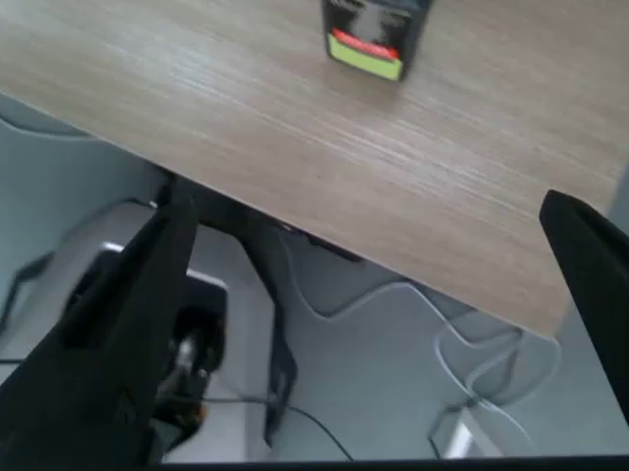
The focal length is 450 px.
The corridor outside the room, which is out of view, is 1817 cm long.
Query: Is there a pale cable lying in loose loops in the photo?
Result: Yes, there is.
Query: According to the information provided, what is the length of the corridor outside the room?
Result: 1817 cm
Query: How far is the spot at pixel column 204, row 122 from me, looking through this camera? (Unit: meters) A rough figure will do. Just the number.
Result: 0.35
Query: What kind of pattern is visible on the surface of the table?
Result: The surface has a fine, streaked wood-grain pattern.
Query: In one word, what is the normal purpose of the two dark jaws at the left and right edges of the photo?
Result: Gripping
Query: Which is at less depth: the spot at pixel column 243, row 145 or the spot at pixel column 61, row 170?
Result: spot at pixel column 243, row 145
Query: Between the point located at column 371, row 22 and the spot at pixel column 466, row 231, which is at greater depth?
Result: spot at pixel column 466, row 231
